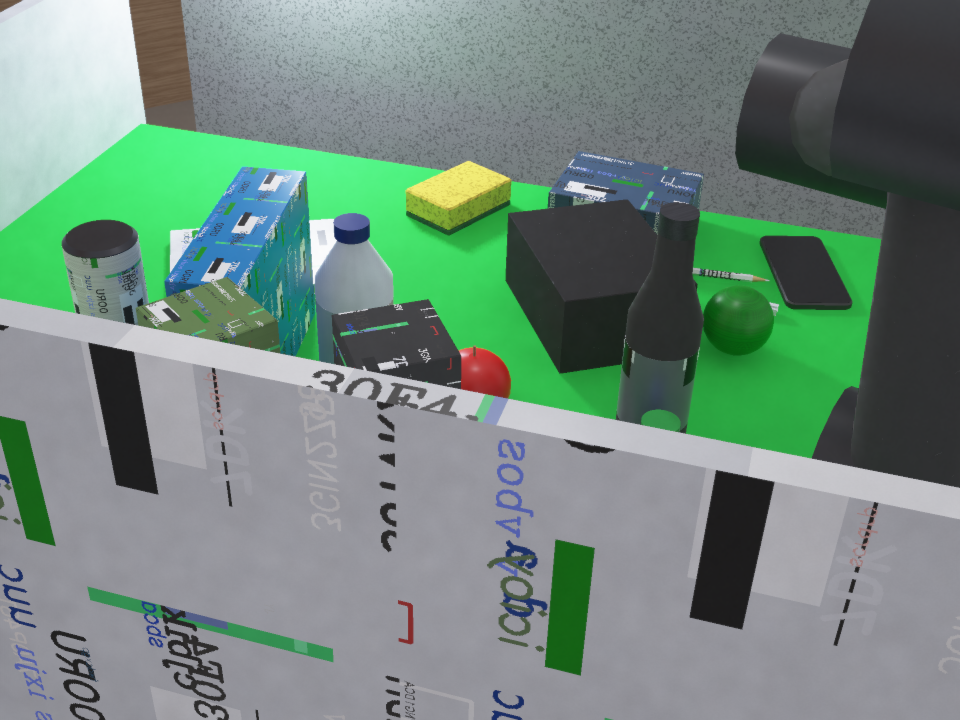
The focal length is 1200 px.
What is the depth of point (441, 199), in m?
1.326
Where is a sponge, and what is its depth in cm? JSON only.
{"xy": [458, 197], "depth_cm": 133.0}
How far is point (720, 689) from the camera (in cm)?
56.8
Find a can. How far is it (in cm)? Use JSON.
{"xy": [105, 270], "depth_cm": 104.9}
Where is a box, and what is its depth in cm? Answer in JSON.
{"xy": [579, 277], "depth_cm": 110.5}
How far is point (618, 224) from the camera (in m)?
1.191
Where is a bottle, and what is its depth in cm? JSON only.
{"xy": [664, 325], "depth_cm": 92.3}
